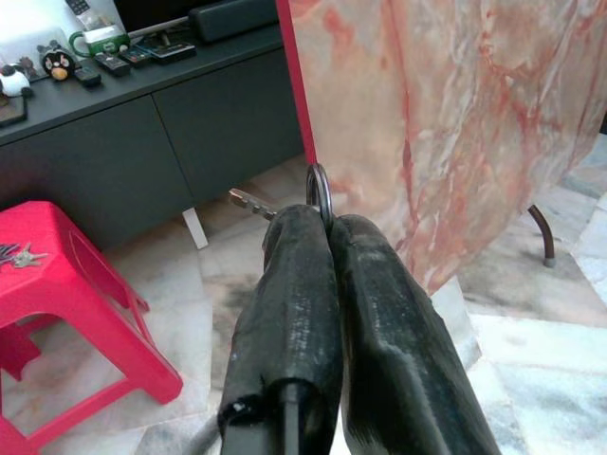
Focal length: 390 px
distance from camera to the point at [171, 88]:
86 cm
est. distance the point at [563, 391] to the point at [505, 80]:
65 cm
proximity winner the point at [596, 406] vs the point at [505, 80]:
the point at [505, 80]
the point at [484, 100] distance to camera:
53 cm
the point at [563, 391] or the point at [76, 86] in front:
the point at [563, 391]
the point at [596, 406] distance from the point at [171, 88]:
110 cm
